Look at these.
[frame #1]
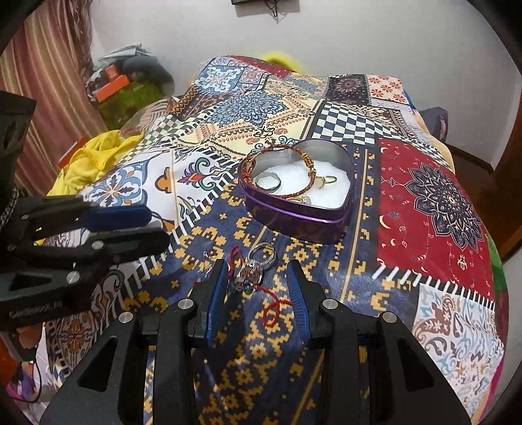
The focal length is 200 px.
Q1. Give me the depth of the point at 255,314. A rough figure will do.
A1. Roughly 12 centimetres.

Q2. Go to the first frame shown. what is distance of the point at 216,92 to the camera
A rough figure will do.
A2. Roughly 49 centimetres.

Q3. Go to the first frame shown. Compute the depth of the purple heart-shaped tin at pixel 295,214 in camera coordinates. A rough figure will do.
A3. Roughly 13 centimetres.

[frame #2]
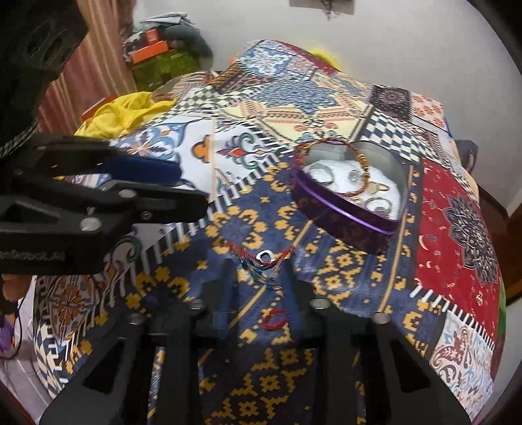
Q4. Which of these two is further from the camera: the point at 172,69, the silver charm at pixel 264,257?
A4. The point at 172,69.

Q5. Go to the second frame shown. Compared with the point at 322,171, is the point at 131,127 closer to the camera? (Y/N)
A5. N.

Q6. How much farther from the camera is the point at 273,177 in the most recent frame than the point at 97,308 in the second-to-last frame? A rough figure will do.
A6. 7 centimetres.

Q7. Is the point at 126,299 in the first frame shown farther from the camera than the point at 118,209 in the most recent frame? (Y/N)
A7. Y.

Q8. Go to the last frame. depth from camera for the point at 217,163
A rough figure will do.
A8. Roughly 18 centimetres.

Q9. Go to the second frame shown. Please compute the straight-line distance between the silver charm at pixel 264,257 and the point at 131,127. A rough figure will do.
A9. Roughly 54 centimetres.

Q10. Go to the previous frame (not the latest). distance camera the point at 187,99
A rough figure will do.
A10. Roughly 46 centimetres.

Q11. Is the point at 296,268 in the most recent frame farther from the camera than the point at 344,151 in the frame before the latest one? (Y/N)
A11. N.

